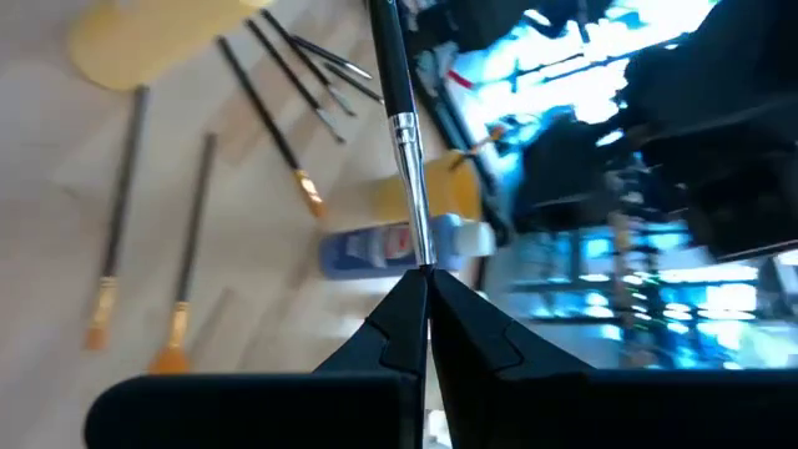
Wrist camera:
Q: For the thin paintbrush at (106, 292) to come early in a sideways sweep across the picture, which side should the sweep start on, left or right?
A: left
Q: Moving sideways at a steady speed, the thin paintbrush at (106, 292) would exit the picture quickest by heading which way, left or right?
A: left
